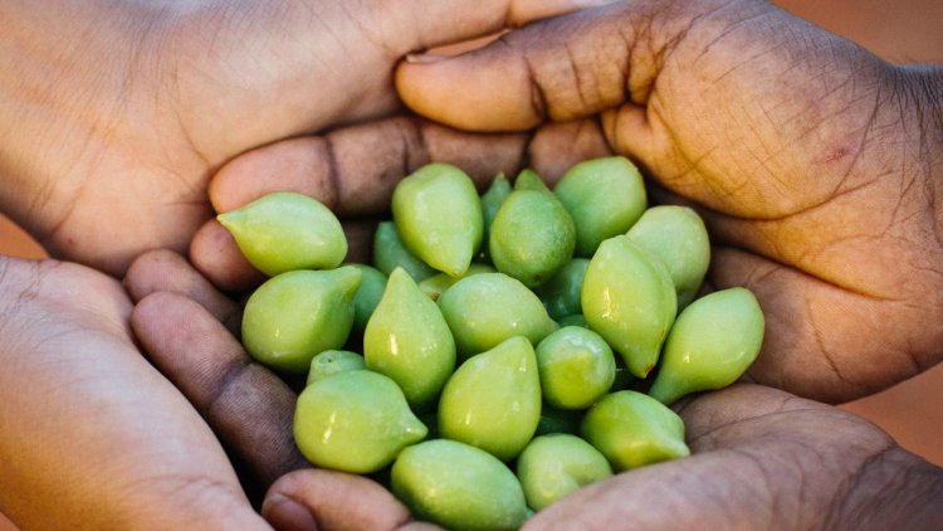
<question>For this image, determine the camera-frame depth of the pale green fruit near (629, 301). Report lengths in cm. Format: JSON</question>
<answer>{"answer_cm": 29.1}</answer>
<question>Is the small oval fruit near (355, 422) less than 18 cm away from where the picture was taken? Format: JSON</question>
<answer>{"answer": false}</answer>
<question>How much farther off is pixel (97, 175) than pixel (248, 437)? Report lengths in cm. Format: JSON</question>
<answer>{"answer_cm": 5.3}</answer>
